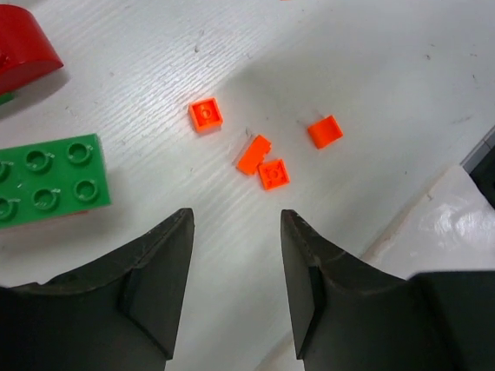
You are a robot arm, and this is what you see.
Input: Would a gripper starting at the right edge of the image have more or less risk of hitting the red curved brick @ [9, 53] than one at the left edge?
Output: less
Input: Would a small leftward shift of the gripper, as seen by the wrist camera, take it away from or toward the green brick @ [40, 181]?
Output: toward
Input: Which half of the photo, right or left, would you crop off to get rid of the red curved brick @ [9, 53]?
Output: left
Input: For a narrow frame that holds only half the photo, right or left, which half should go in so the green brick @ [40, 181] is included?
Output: left
